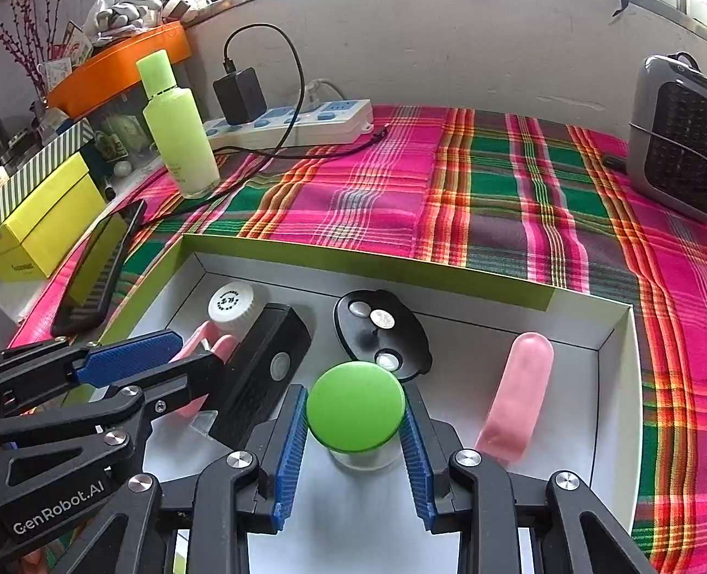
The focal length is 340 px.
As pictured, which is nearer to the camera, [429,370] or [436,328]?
[429,370]

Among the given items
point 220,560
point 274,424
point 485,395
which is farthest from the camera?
point 485,395

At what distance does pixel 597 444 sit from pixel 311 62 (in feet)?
1.826

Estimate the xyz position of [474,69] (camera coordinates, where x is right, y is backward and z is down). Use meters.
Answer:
(0.167, -0.372, -0.304)

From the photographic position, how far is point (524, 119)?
0.321 m

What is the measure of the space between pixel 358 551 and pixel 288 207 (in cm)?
22.3

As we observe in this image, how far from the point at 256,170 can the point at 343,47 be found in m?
0.281

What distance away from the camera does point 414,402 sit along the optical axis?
103 millimetres

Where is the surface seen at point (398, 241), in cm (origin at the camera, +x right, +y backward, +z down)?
(2.7, -20.0, -2.7)

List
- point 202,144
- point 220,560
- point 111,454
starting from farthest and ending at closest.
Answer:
point 202,144 > point 111,454 > point 220,560

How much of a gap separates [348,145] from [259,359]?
25.3 centimetres

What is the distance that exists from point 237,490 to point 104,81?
54.1 cm

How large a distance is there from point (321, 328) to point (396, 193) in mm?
123

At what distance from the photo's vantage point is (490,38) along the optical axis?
330 millimetres

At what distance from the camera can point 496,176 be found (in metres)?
0.241

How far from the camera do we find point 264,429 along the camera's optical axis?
0.090 m

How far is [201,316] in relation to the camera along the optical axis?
185 mm

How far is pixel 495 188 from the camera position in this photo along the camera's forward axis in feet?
0.747

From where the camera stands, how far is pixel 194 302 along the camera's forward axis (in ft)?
0.636

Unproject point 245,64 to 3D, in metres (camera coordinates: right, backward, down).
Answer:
(-0.178, -0.456, -0.380)

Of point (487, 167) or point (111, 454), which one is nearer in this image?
point (111, 454)

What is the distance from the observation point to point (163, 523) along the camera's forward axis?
0.056m

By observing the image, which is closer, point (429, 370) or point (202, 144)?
point (429, 370)
